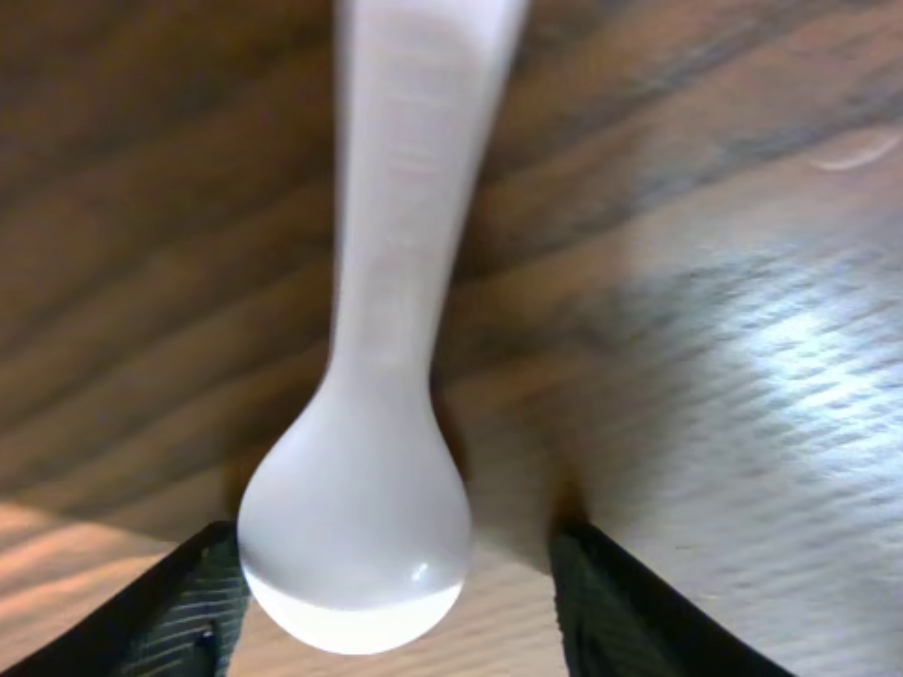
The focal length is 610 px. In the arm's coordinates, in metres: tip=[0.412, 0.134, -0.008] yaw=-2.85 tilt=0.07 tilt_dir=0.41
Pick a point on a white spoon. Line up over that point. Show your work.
White spoon: pixel (354, 514)
Going straight down, the gripper lands at: (388, 555)
Gap right in the picture ≈ -0.005 m
Gap up in the picture ≈ 0.013 m
Picture right, in the arm's axes = (cos(yaw), sin(yaw)) = (cos(-2.85), sin(-2.85)) = (-0.958, -0.287)
Picture up, in the arm's axes = (-sin(yaw), cos(yaw)) = (0.287, -0.958)
Move = gap right × picture right + gap up × picture up = -0.005 × (-0.958, -0.287) + 0.013 × (0.287, -0.958) = (0.009, -0.011) m
Target = tip + move = (0.412, 0.134) + (0.009, -0.011) = (0.421, 0.123) m
Distance to move = √(0.009² + (-0.011)²) = 0.014 m
Already lined up (within 0.02 m)? 0.014 < 0.02, so yes
